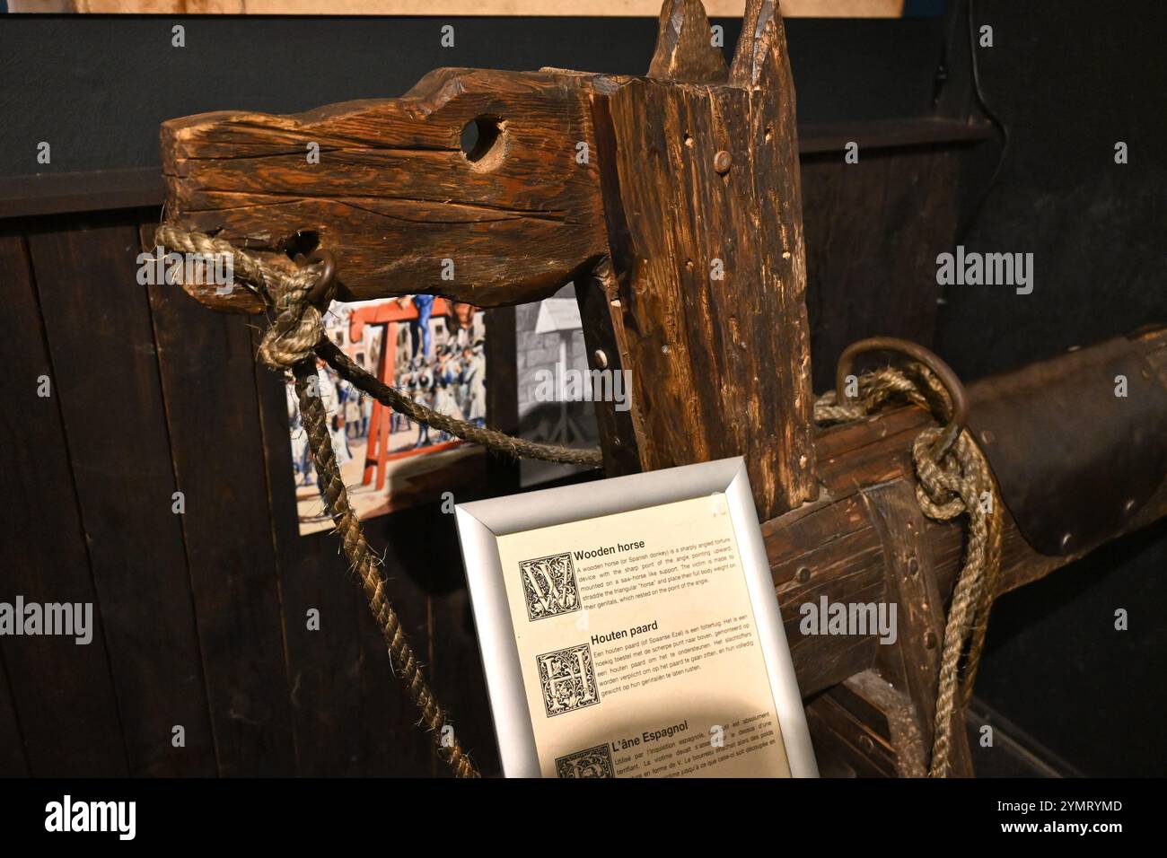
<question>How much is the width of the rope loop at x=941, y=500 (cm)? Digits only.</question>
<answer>7.5</answer>
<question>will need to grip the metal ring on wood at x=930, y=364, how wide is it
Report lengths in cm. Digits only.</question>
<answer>13.7</answer>
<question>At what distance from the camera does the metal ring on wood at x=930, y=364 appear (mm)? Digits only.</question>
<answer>1268</answer>
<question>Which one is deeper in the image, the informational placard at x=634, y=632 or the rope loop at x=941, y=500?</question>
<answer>rope loop</answer>
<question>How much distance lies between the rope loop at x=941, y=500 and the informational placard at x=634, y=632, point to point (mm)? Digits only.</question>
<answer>407</answer>
